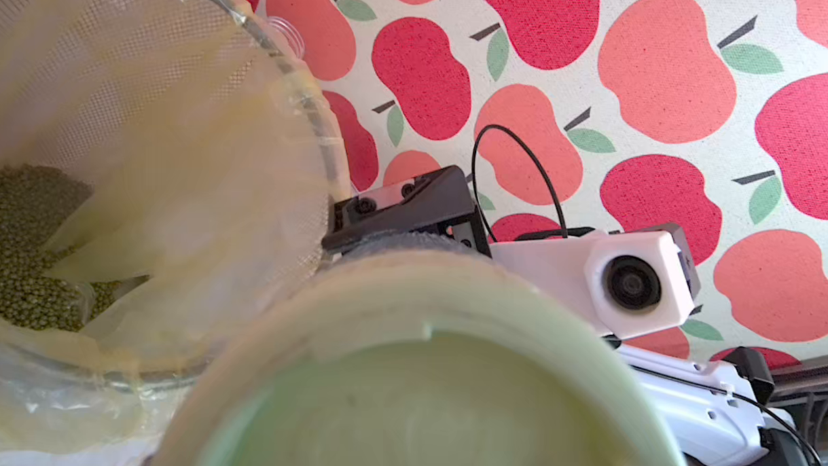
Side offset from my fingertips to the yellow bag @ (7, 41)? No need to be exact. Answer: Left by 23 cm
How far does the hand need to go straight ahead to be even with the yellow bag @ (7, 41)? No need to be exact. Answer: About 20 cm
